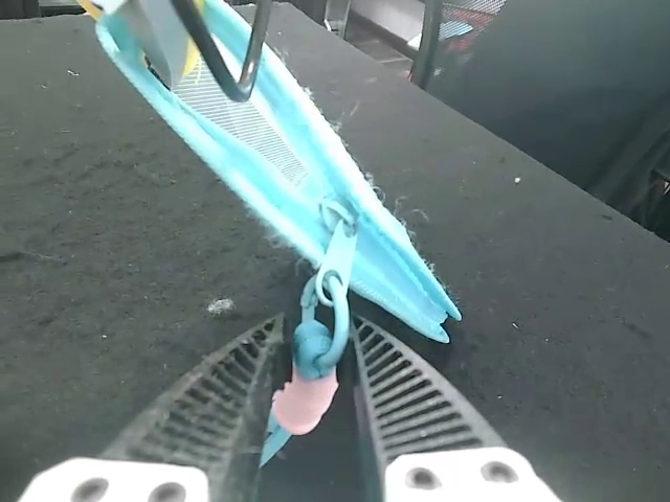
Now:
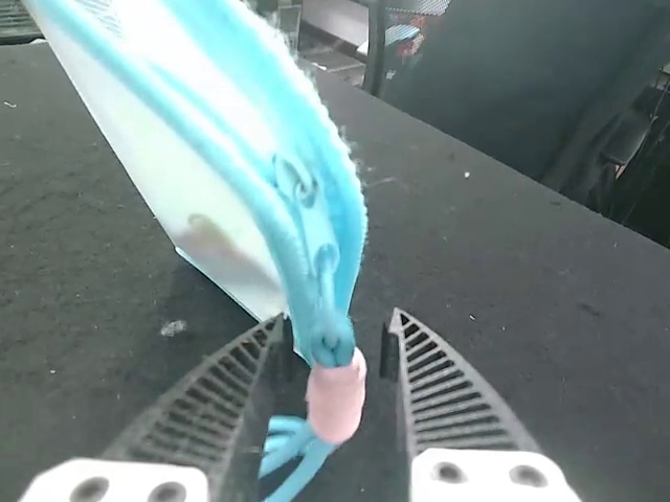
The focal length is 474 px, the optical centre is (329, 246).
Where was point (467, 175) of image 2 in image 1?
[517, 180]
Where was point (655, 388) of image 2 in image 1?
out of view
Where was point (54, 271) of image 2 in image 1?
[109, 239]
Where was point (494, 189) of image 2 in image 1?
[545, 198]
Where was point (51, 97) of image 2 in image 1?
[111, 69]
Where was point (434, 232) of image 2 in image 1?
[481, 236]
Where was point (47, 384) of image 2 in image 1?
[98, 347]
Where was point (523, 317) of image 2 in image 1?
[568, 330]
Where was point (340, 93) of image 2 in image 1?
[389, 86]
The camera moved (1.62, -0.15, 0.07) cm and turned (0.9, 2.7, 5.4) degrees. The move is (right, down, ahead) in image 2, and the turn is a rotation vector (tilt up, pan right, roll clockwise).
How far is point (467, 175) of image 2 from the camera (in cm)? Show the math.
In image 1: (517, 180)
Lens distortion: small
Corrected for the turn = (517, 180) rotated by (-0.9, -2.7, -5.4) degrees = (485, 173)
Disparity in x = 485 - 467 = 18 px
Pixels from centre = 485 - 329 = 156 px
Depth = (focal length * move right - pixels from centre * move ahead) / disparity = (474 * 1.62 - 156 * 0.07) / 18 = (767.88 - 10.92) / 18 = 756.96 / 18 = 42.1 cm
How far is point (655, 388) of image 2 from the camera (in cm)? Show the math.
In image 1: out of view, so can't triangulate
Estimated depth: about 28.4 cm
